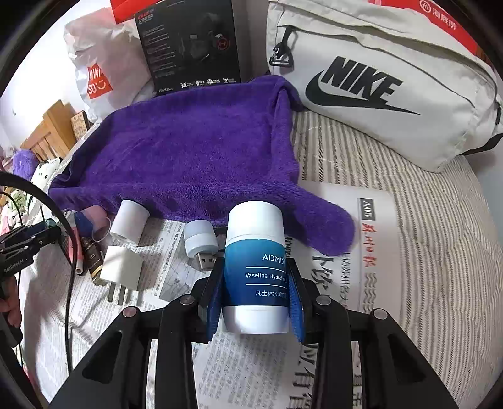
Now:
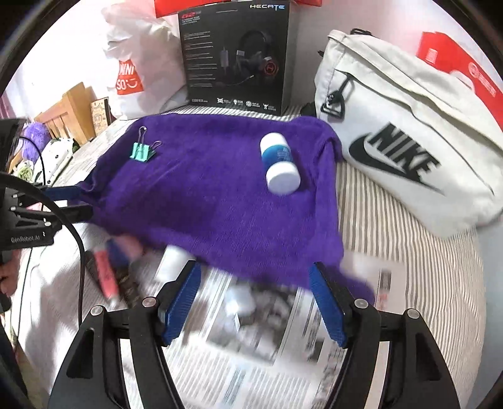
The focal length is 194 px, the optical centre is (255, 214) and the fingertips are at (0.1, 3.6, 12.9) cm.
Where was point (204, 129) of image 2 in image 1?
[167, 107]
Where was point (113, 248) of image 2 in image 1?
[81, 220]
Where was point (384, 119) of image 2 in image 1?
[332, 54]
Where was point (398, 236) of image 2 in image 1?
[377, 168]
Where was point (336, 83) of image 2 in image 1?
[280, 37]
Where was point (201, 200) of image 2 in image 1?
[162, 161]
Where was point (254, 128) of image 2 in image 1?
[211, 96]
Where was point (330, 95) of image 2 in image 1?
[276, 48]
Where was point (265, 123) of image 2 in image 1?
[220, 89]
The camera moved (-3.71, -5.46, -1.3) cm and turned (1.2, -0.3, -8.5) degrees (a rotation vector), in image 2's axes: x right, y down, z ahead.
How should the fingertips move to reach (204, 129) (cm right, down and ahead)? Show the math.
In image 1: (167, 107)
Lens distortion: too large to triangulate
Depth ≈ 27.7 cm
Right of the camera ≈ -8.0 cm
Down from the camera ≈ -13.3 cm
From the fingertips = (right, down, depth) − fingertips = (-8.0, -13.3, 27.7) − (0.1, 3.6, 12.9) = (-8.1, -16.9, 14.8) cm
Between the fingers? no
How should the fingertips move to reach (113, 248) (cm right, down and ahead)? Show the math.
In image 1: (81, 220)
Lens distortion: too large to triangulate
Depth ≈ 15.1 cm
Right of the camera ≈ -14.0 cm
Down from the camera ≈ 3.4 cm
From the fingertips = (right, down, depth) − fingertips = (-14.0, 3.4, 15.1) − (0.1, 3.6, 12.9) = (-14.1, -0.2, 2.2) cm
Between the fingers? no
